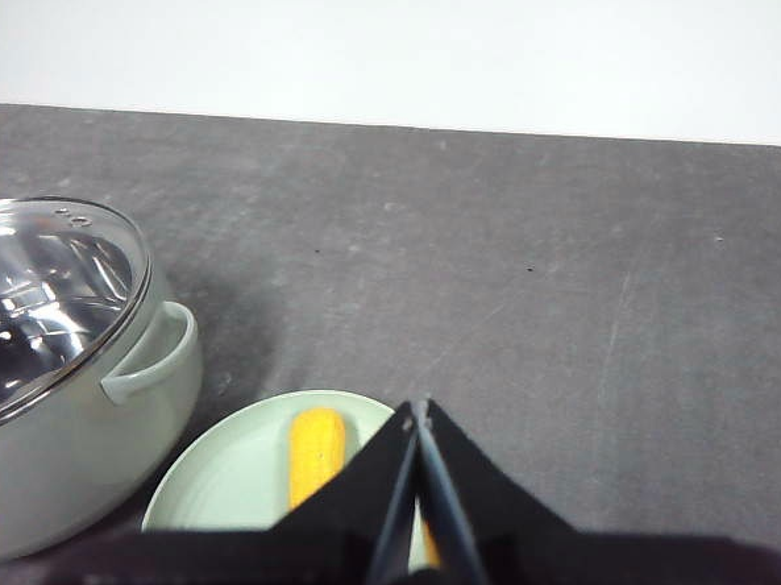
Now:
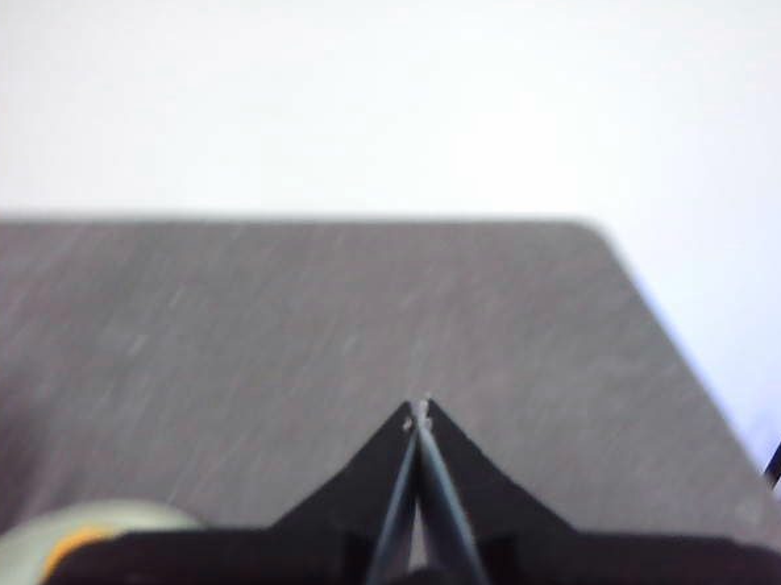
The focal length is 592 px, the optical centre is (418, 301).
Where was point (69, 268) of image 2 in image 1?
[294, 168]
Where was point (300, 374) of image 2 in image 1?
[504, 294]
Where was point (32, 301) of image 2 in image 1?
[265, 196]
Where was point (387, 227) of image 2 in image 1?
[598, 146]
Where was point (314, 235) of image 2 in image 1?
[519, 150]
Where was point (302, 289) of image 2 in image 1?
[507, 207]
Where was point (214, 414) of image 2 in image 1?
[423, 321]
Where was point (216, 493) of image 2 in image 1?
[426, 395]
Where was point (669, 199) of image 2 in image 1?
out of view
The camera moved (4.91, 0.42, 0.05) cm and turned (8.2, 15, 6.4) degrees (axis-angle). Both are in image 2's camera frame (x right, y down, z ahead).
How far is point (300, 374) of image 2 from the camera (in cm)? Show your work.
In image 1: (504, 294)
Lens distortion: small
Without the rotation = (504, 294) rotated by (-8.2, -15, -6.4) degrees = (352, 378)
Disparity in x = 352 - 300 = 52 px
Pixels from centre = 352 - 418 = -66 px
Depth = (focal length × move right - pixels from centre × move ahead) / disparity = (592 × 4.91 - (-66) × 0.05) / 52 = (2906.72 - (-3.3)) / 52 = 2910.02 / 52 = 56.0 cm
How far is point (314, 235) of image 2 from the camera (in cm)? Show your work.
In image 1: (519, 150)
Lens distortion: small
Without the rotation = (519, 150) rotated by (-8.2, -15, -6.4) degrees = (350, 237)
Disparity in x = 350 - 314 = 36 px
Pixels from centre = 350 - 418 = -68 px
Depth = (focal length × move right - pixels from centre × move ahead) / disparity = (592 × 4.91 - (-68) × 0.05) / 36 = (2906.72 - (-3.4)) / 36 = 2910.12 / 36 = 80.8 cm
